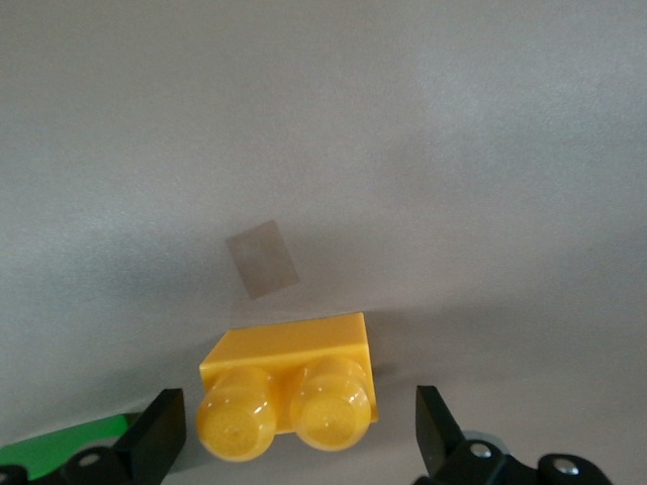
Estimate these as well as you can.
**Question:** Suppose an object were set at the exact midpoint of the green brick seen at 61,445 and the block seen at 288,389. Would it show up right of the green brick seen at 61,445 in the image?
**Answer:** yes

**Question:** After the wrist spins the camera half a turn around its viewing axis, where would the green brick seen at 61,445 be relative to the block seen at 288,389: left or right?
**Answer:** right

